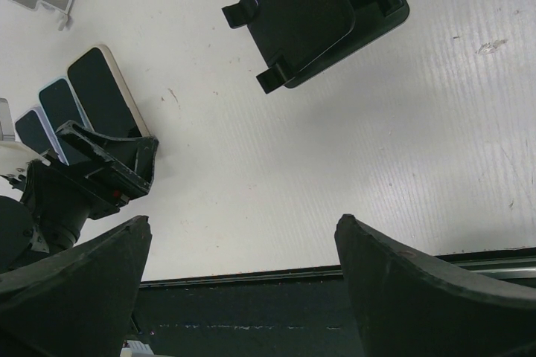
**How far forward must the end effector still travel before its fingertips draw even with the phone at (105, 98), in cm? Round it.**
Around 25 cm

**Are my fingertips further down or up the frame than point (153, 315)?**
Up

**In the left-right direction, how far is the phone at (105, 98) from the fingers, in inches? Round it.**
Left by 7 in

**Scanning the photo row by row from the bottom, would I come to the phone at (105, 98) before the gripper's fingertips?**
No

